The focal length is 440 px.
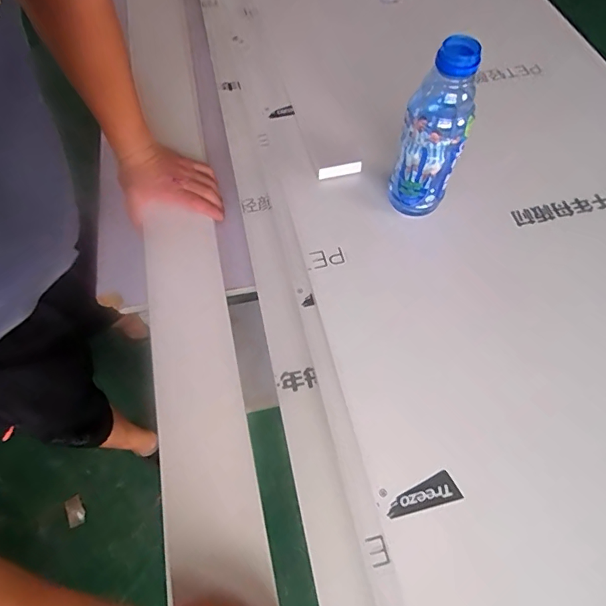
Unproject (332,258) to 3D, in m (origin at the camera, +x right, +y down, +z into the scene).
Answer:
(0.037, -0.055, 0.550)

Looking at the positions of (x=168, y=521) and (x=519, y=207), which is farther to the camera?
(x=519, y=207)

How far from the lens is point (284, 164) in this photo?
615 mm

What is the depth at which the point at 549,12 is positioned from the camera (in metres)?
0.803

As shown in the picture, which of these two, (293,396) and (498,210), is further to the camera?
(498,210)

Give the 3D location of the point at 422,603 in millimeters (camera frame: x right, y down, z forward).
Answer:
(105, 263, 389)

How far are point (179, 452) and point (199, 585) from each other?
0.432 feet

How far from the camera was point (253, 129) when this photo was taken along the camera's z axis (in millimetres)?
696

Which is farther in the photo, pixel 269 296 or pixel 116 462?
pixel 116 462

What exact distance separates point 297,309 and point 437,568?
0.303 meters

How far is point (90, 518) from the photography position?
1.209 metres

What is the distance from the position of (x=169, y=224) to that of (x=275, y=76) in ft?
1.023

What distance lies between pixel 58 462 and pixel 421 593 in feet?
3.950

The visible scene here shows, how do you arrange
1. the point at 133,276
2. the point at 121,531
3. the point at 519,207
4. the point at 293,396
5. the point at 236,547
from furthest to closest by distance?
the point at 121,531 > the point at 133,276 > the point at 519,207 > the point at 293,396 > the point at 236,547

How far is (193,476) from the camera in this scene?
1.605 ft

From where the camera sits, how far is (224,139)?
0.750 m

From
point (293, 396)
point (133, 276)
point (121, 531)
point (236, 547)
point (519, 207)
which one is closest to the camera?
point (236, 547)

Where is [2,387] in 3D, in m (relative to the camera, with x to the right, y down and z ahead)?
(-0.385, 0.109, 0.569)

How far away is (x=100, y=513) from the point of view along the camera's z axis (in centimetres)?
121.6

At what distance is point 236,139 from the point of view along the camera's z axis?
2.393 feet

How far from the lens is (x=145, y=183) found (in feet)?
2.115

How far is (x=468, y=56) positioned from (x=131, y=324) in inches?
40.94

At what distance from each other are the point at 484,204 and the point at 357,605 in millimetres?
494
